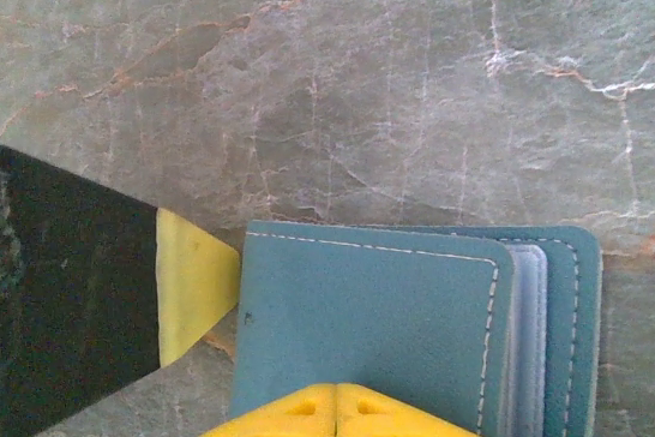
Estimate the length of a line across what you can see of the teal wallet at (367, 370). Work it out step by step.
Actual size ≈ 7.8 cm
Endpoints: (236, 368), (596, 374)
Size in pixels = sqrt((596 - 236)^2 + (374 - 368)^2) = 360 px
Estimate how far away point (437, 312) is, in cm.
8.6
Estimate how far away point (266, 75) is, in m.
0.144
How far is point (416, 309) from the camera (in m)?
0.089
